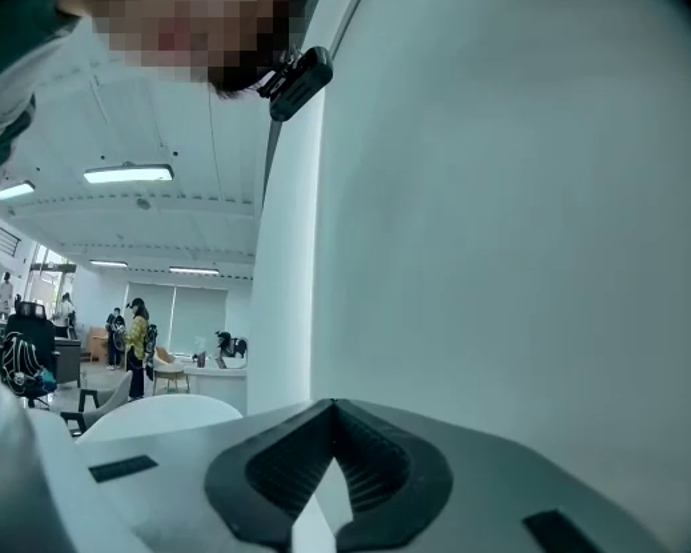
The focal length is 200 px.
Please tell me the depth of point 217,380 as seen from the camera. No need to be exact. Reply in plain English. From the viewpoint of this photo, point 217,380 is 100 centimetres away.
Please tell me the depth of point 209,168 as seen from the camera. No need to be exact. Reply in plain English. From the viewpoint of this photo, point 209,168 is 177 centimetres away.
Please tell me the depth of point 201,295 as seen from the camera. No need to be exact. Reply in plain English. From the viewpoint of this photo, point 201,295 is 459 centimetres away.
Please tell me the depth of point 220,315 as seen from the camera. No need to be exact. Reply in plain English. From the viewpoint of this photo, point 220,315 is 467 centimetres away.
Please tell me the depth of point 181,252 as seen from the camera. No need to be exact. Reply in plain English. From the viewpoint of this photo, point 181,252 is 339 centimetres away.
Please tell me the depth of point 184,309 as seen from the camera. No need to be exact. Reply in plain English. From the viewpoint of this photo, point 184,309 is 434 centimetres away.
